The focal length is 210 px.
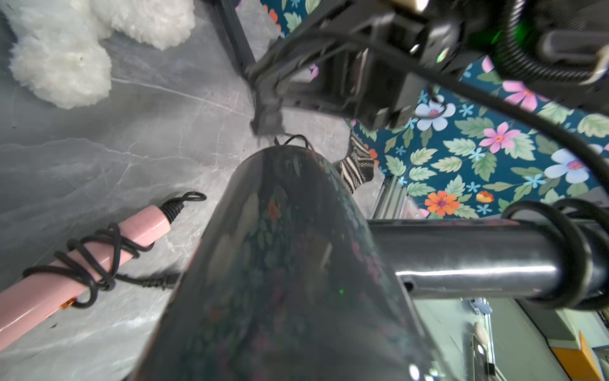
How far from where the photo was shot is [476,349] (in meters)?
0.616

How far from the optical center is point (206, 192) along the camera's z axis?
0.312 metres

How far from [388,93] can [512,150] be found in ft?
2.042

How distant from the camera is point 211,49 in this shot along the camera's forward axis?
0.416 metres

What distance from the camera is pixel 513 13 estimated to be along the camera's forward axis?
138 mm

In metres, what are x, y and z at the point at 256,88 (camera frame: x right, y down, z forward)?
(-0.026, -0.065, 0.143)

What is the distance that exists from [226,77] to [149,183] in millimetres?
249

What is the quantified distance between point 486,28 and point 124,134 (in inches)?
15.08

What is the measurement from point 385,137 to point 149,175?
24.35 inches

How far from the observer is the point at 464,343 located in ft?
1.940

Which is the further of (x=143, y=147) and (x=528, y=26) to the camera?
(x=143, y=147)

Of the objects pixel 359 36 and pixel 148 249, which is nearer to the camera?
pixel 359 36

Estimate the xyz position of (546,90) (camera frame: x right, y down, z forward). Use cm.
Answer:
(18.3, -6.9, 15.4)

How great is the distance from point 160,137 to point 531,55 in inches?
15.01

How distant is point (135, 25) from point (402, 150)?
658 millimetres

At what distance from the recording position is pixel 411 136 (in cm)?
61.9

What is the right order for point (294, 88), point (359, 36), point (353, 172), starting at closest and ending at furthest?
point (359, 36), point (294, 88), point (353, 172)

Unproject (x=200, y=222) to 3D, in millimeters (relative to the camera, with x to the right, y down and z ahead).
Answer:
(-128, 40, 293)

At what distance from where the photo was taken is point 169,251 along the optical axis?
0.260 metres

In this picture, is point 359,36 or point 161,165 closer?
point 359,36

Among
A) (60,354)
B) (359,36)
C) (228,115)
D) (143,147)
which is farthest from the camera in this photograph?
(228,115)

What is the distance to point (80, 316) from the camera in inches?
7.85

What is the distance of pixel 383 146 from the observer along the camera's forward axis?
0.671 meters
